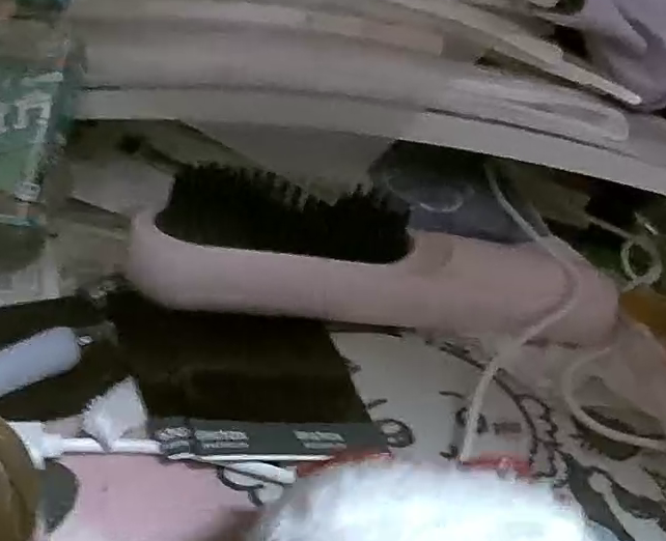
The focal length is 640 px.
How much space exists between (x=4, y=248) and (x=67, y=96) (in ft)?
0.185

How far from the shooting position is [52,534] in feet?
0.402

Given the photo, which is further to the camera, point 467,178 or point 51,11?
point 467,178

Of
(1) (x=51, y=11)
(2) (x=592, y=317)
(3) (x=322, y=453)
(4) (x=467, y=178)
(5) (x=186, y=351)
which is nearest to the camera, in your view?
(3) (x=322, y=453)

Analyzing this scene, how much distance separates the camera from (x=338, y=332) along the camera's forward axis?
0.719ft

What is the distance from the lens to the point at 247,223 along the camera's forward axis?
19.8 cm

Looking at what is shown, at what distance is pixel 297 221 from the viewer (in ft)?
0.664

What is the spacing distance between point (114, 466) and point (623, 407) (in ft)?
0.599

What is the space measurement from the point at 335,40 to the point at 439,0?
0.058m

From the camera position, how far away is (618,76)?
32.1 centimetres

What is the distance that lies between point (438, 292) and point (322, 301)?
41mm

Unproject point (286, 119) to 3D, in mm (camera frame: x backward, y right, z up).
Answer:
(-224, -17, 54)

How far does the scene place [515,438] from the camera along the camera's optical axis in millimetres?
194

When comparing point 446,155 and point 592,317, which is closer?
point 592,317

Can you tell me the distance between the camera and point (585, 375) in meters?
0.229

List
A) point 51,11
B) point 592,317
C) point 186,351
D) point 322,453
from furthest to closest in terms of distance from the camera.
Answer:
point 592,317
point 51,11
point 186,351
point 322,453

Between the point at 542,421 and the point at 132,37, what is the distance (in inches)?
8.25

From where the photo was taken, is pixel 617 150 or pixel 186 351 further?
pixel 617 150

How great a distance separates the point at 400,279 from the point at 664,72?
21.5 centimetres

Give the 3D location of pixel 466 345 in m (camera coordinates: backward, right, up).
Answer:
(-0.233, 0.049, -0.027)

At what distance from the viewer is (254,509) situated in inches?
5.67

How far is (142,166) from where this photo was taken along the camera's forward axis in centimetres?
27.8

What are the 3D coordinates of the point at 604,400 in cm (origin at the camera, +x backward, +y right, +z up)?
(-22.2, 10.2, -4.6)
